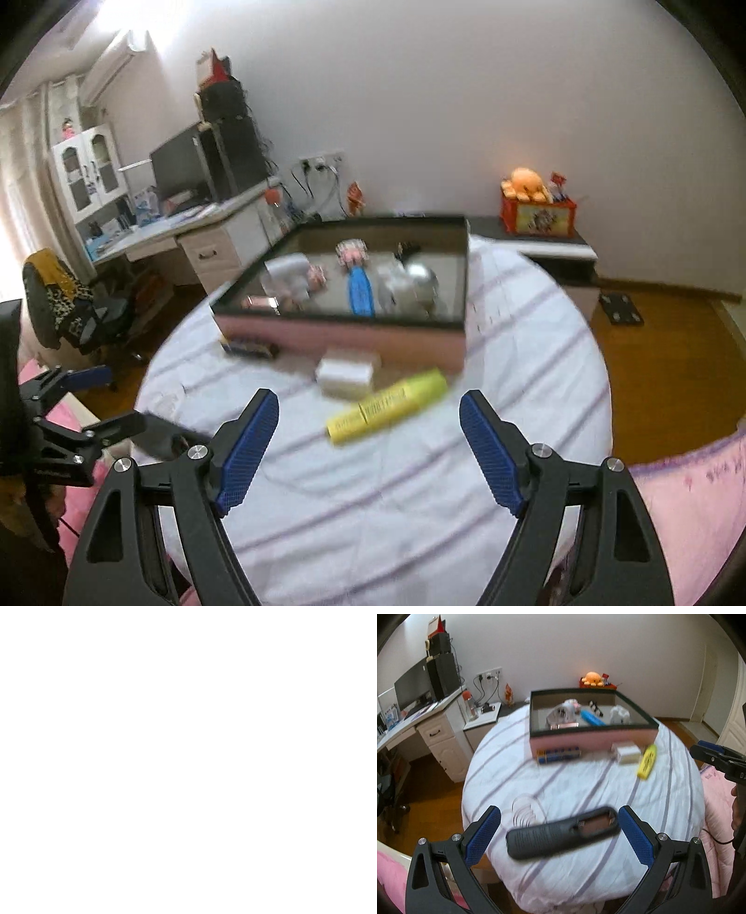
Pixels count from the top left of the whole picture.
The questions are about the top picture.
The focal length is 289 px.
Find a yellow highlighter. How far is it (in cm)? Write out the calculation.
Pixel: (387, 406)
Opposite edges: (326, 434), (446, 380)
Size in the image = √((446 − 326)² + (434 − 380)²) = 132 px
Actual size ≈ 10.5 cm
Distance = focal length × actual size / size in the image = 289 × 10.5 / 132 = 23.0 cm
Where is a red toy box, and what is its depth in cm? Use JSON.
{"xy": [536, 217], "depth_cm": 100.8}
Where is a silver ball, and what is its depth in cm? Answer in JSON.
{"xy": [423, 280], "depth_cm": 29.0}
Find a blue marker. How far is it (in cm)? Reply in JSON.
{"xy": [359, 289], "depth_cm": 34.0}
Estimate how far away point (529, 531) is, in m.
0.043
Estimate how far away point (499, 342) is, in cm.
25.9
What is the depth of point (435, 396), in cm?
22.3
